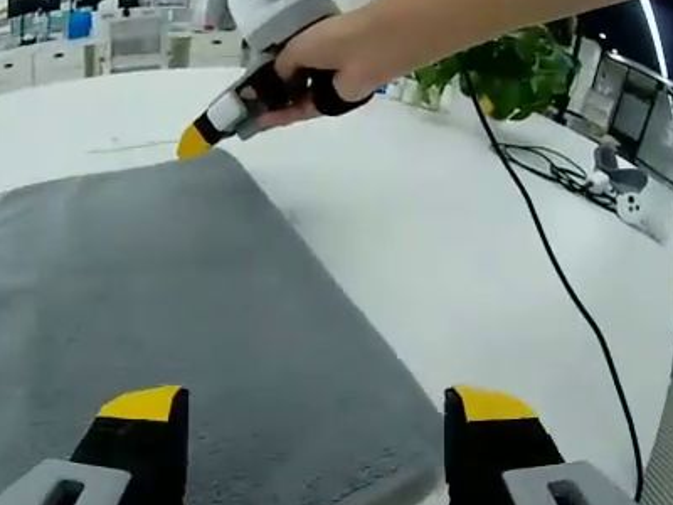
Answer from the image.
Input: Tell me the distance from the viewpoint to point (256, 106). (Unit: centimetres) Answer in JSON.
Output: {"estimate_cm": 26.6}
Input: Tell me the distance from the viewpoint to point (433, 421). (Unit: centimetres) Answer in JSON.
Output: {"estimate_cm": 16.9}
Input: Tell me the distance from the viewpoint to the green plant at (512, 73). (Unit: centimetres) Answer in JSON.
Output: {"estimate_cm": 60.4}
Input: Tell me the distance from the viewpoint to point (507, 2). (Unit: centimetres) Answer in JSON.
Output: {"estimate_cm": 15.0}
Input: Tell me the distance from the viewpoint to point (49, 120). (Unit: centimetres) Answer in JSON.
Output: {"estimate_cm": 42.6}
Input: Tell me the distance from the viewpoint to point (416, 63). (Unit: centimetres) Answer in JSON.
Output: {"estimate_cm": 20.9}
